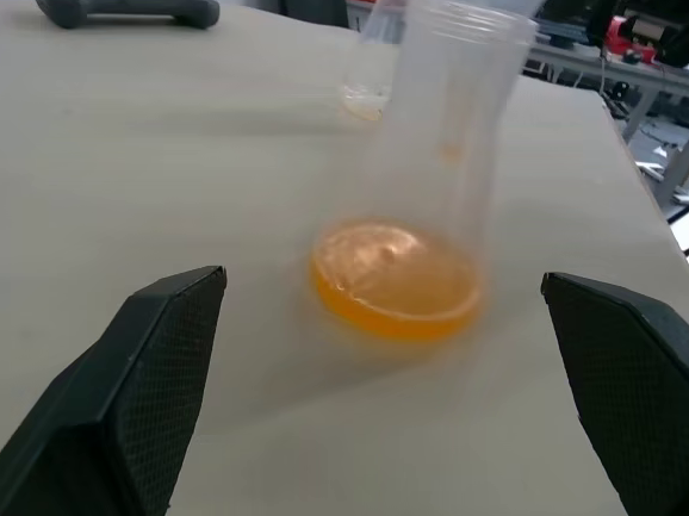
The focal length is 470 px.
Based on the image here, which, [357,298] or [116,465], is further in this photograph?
[357,298]

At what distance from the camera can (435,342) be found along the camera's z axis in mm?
218

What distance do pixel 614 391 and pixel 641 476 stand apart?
13 millimetres

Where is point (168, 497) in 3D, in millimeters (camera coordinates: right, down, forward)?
(-27, 36, 71)

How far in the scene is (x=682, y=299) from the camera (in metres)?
0.298

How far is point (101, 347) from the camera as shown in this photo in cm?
6.5

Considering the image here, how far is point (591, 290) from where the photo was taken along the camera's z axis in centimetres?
8.3

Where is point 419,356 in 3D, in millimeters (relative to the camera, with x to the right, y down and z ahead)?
(33, 44, 209)

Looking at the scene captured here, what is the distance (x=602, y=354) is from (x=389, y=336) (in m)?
0.140

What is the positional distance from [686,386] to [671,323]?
1.2 cm

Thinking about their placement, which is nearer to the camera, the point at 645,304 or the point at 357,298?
the point at 645,304

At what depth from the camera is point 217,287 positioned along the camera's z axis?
0.098 m

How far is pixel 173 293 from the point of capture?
7.6cm

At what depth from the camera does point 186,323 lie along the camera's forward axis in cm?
7.9

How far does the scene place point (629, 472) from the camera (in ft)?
0.231

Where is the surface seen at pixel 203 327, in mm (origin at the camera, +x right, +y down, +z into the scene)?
(-26, 13, 88)

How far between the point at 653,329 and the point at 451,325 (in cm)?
15.7

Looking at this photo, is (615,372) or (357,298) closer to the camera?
(615,372)

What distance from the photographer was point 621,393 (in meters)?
0.072

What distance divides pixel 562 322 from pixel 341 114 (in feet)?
1.282
